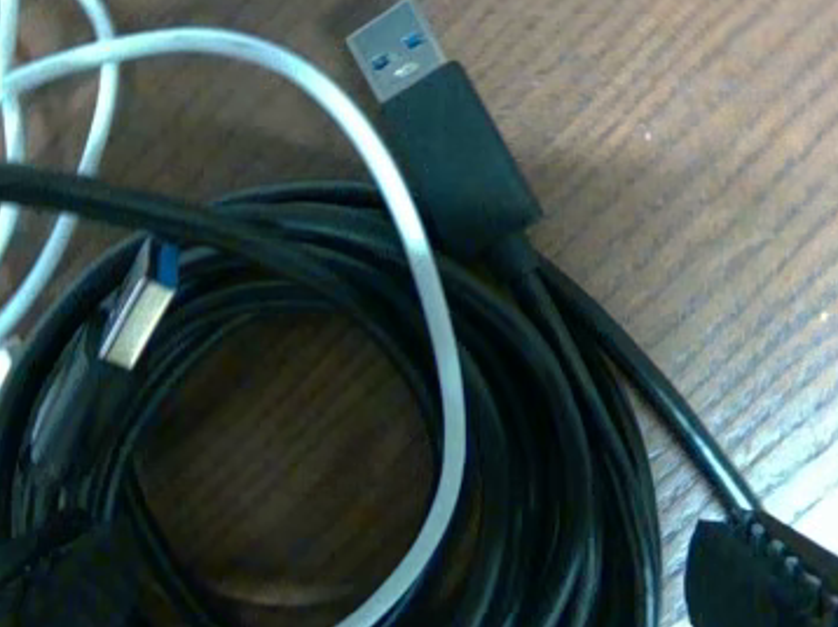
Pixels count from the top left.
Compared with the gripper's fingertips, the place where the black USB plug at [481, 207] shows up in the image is higher.
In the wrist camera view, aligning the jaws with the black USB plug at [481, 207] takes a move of 11 millimetres to the right and 33 millimetres up.
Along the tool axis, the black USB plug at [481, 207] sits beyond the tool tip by 36 millimetres.
